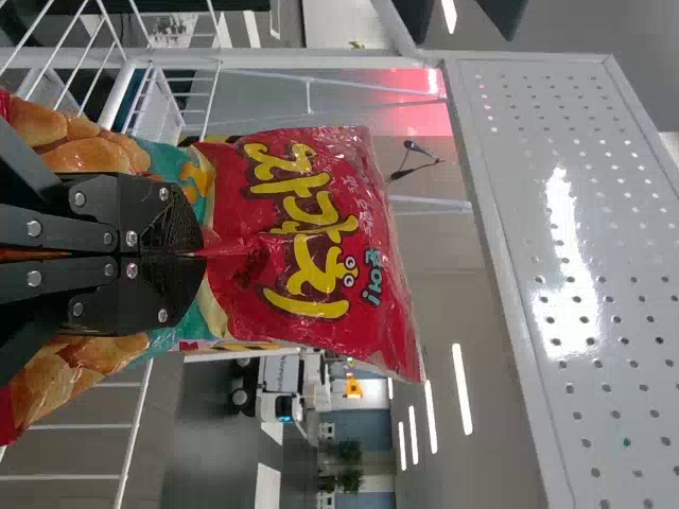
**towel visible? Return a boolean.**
false

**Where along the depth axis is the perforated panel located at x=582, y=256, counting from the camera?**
32.4 cm

